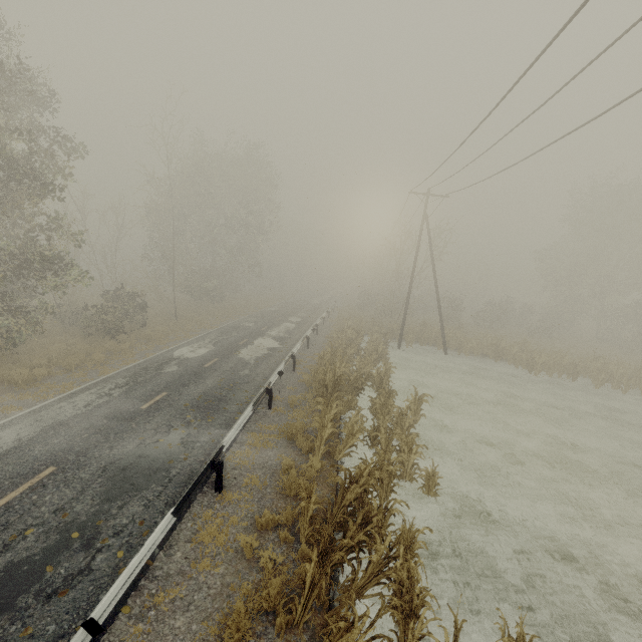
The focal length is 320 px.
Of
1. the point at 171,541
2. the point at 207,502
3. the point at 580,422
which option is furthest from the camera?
the point at 580,422

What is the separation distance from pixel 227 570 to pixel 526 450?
12.0 meters

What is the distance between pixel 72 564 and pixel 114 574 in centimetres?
84

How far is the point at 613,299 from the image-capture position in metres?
32.7

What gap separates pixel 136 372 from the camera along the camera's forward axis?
1542cm

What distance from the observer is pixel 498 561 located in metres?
7.71

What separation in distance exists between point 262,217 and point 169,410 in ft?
105

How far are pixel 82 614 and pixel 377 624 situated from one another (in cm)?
509

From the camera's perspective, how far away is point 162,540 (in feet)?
22.1

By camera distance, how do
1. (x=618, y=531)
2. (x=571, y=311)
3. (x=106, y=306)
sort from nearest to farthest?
(x=618, y=531), (x=106, y=306), (x=571, y=311)

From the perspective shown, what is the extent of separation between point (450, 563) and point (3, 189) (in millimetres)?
17847

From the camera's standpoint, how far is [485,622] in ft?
20.6

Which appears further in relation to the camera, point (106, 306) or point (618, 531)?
point (106, 306)

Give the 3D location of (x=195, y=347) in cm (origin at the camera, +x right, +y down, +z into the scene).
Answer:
(-797, 168, 2031)

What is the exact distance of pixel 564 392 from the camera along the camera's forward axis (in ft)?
64.1

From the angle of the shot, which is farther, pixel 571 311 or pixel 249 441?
pixel 571 311

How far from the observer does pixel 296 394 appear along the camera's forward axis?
1498 cm

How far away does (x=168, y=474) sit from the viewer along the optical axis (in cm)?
855

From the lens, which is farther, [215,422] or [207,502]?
[215,422]

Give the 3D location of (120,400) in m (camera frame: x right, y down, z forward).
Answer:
(-7.69, 3.06, 12.34)

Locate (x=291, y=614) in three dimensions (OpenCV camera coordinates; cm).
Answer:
(-52, 515, 563)

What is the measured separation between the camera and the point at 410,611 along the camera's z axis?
561 centimetres
